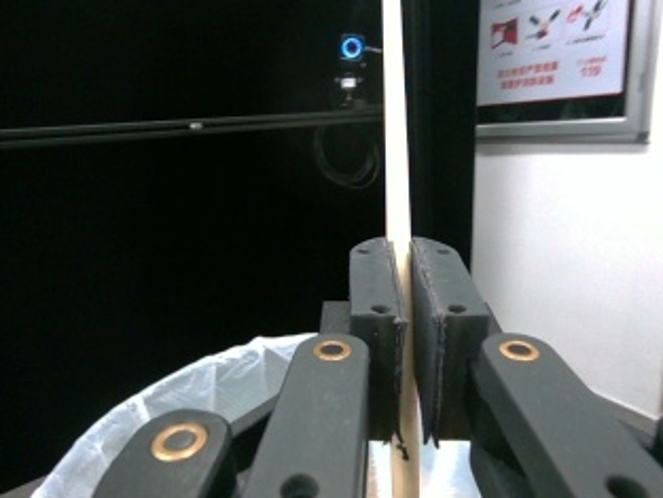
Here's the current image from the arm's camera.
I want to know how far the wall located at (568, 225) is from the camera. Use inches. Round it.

~56 in

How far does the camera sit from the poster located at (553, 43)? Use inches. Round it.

~52 in

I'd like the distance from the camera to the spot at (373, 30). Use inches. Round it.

~55 in

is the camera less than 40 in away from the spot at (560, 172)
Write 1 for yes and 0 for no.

0

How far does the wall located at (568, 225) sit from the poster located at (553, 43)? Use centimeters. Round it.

~56 cm

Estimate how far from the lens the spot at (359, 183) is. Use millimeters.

~1517 mm

